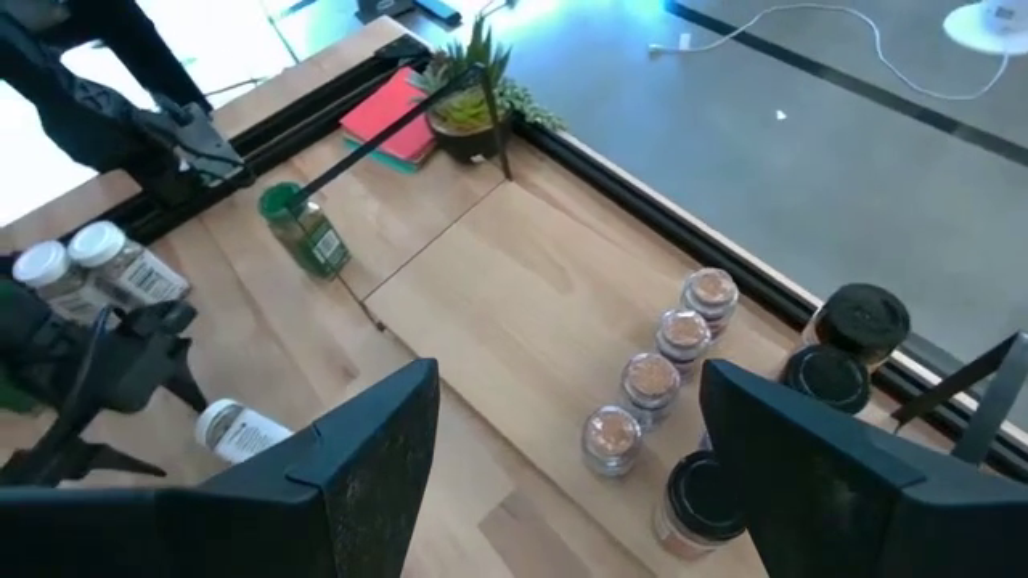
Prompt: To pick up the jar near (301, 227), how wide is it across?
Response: 2.0 in.

